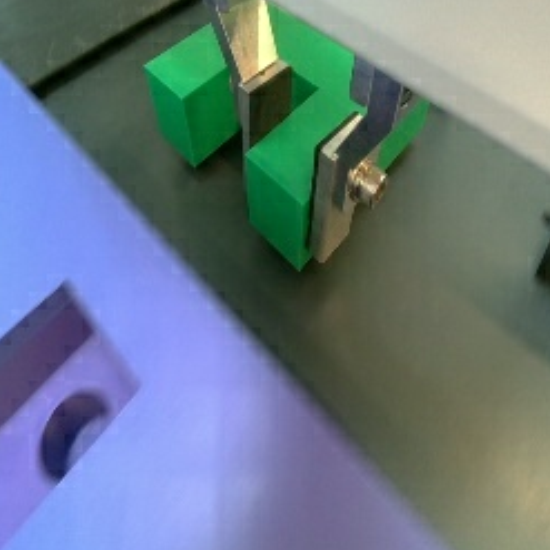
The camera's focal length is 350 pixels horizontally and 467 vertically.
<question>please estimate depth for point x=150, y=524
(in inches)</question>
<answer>2.5</answer>
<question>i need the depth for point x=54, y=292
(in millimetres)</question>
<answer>89</answer>
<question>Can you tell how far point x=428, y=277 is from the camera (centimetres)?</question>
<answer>15.4</answer>
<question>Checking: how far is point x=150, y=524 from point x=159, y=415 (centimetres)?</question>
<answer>1.6</answer>
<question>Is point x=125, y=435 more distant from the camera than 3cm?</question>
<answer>yes</answer>
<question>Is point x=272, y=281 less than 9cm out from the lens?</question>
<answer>no</answer>
